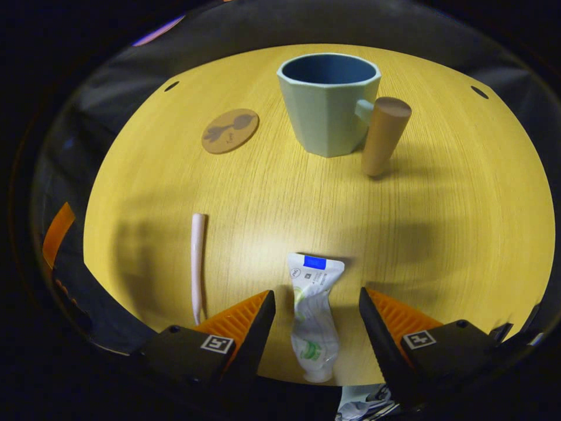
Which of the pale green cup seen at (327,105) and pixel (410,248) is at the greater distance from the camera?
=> Pixel (410,248).
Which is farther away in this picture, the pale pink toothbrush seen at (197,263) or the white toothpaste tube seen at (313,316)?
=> The pale pink toothbrush.
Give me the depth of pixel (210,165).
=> Approx. 21.6 cm.
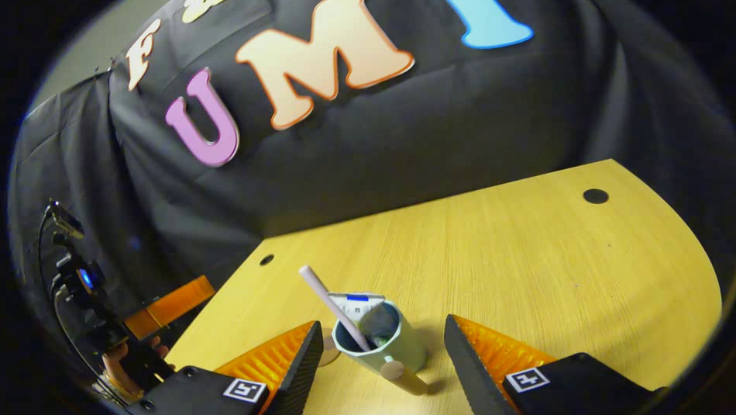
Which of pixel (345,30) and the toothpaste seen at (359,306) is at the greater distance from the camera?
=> Pixel (345,30).
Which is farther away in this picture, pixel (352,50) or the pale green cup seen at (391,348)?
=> Pixel (352,50).
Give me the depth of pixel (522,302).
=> Approx. 22.3 cm.
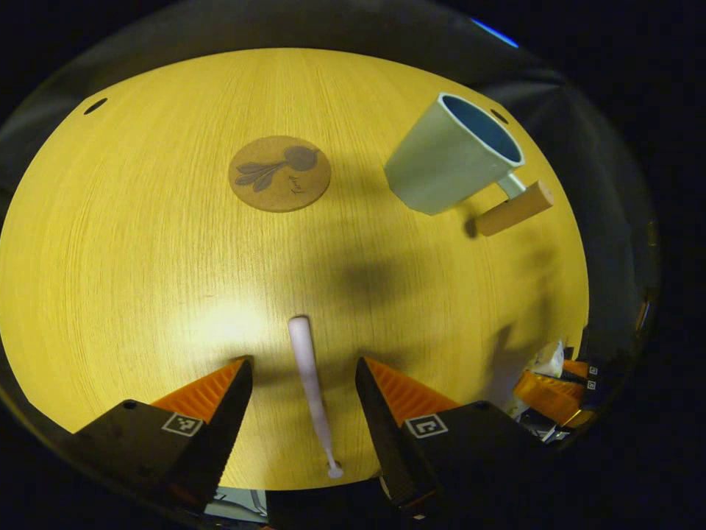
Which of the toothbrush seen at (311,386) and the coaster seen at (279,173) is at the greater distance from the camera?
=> The coaster.
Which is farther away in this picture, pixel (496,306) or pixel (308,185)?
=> Pixel (496,306).
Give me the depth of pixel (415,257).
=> Approx. 17.6 cm.
